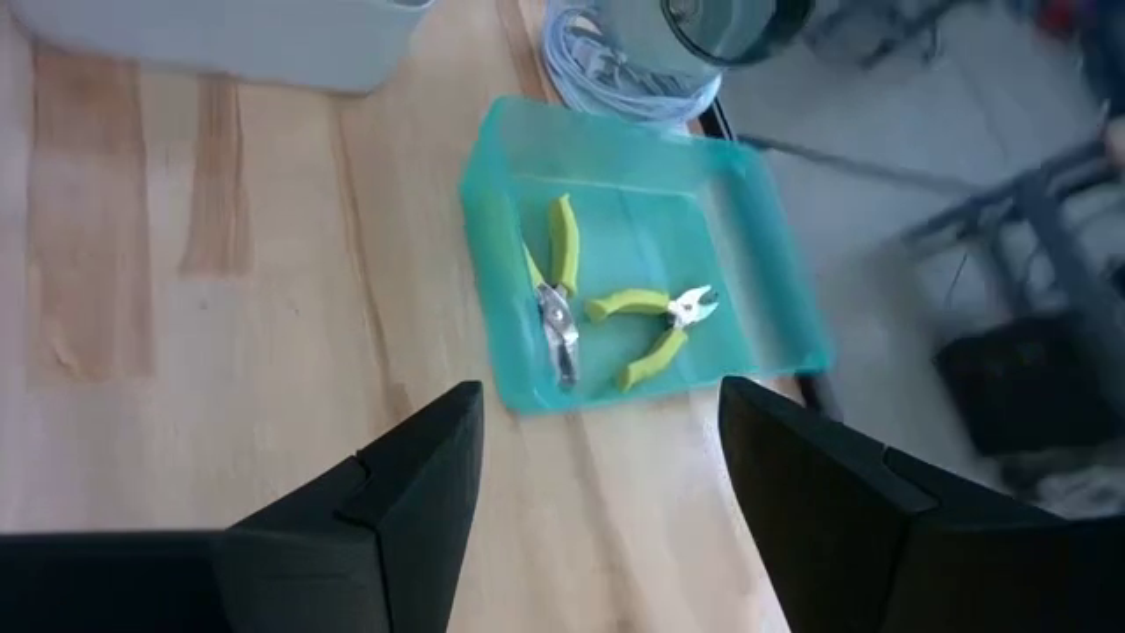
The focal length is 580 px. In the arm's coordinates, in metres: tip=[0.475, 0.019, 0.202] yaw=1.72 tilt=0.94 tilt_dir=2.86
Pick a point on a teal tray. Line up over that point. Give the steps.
Teal tray: pixel (674, 199)
Where the gripper would land: (364, 523)
Gap right in the image ≈ 0.221 m
Gap up in the image ≈ 0.276 m
Image right, in the arm's axes = (cos(yaw), sin(yaw)) = (cos(1.72), sin(1.72)) = (-0.149, 0.989)
Image up, in the arm's axes = (-sin(yaw), cos(yaw)) = (-0.989, -0.149)
Move = gap right × image right + gap up × image up = 0.221 × (-0.149, 0.989) + 0.276 × (-0.989, -0.149) = (-0.306, 0.177) m
Target = tip + move = (0.475, 0.019) + (-0.306, 0.177) = (0.169, 0.196) m
Length of the move = √((-0.306)² + 0.177²) = 0.354 m
Lined up to begin with (within 0.02 m)? 0.354 ≥ 0.02, so no
